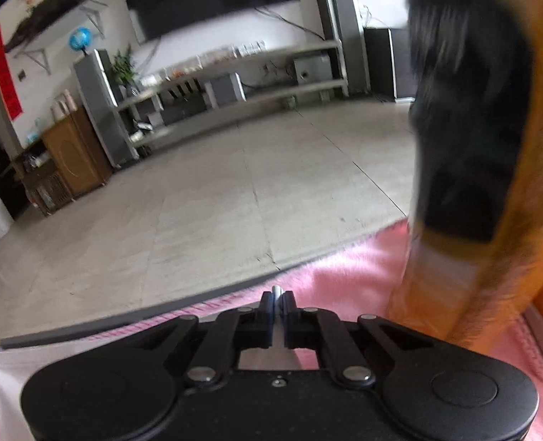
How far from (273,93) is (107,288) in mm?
1551

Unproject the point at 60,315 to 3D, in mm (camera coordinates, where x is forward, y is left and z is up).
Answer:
(763, 857, -363)

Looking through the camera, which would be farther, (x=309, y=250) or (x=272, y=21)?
(x=272, y=21)

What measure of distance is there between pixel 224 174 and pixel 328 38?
134.7cm

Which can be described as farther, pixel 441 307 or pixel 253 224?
pixel 253 224

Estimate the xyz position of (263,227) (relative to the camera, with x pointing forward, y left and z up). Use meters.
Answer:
(0.888, 0.027, -0.025)

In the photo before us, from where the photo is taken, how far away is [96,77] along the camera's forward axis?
53.20 inches

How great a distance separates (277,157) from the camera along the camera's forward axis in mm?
1287

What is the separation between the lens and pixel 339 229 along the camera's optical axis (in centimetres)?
80.2

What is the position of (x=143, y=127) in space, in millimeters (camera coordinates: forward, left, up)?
(1725, 946, 698)

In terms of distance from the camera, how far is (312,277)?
208 mm

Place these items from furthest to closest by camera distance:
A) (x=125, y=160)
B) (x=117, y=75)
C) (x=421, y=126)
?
1. (x=125, y=160)
2. (x=117, y=75)
3. (x=421, y=126)

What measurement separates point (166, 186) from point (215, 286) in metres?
0.823

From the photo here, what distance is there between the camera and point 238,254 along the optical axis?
32.18 inches

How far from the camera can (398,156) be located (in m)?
1.080

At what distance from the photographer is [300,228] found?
2.762 feet

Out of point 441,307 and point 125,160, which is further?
point 125,160

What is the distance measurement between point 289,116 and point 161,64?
103.8 centimetres

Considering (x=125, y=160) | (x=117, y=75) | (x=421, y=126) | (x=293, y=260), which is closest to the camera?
(x=421, y=126)

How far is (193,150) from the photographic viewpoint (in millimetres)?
1681

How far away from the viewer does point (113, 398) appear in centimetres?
4.0

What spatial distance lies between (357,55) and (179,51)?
128.7 centimetres

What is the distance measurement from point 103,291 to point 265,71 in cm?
176.2
